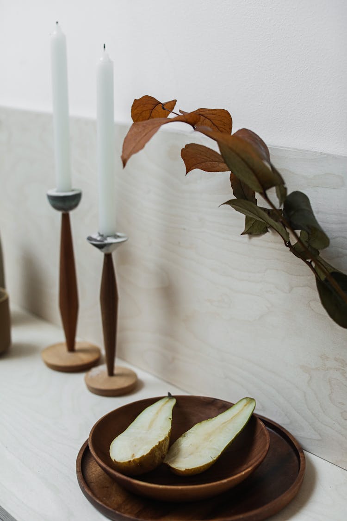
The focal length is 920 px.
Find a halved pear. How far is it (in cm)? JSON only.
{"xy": [208, 439], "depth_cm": 99.6}
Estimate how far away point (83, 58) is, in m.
1.248
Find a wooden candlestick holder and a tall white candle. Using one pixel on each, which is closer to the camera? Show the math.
Wooden candlestick holder: at (67, 297), depth ~ 127.1 cm
Tall white candle: at (106, 144), depth ~ 112.4 cm
Depths: 112.4 < 127.1
Closer: tall white candle
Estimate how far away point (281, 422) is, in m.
1.083
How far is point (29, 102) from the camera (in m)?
1.375
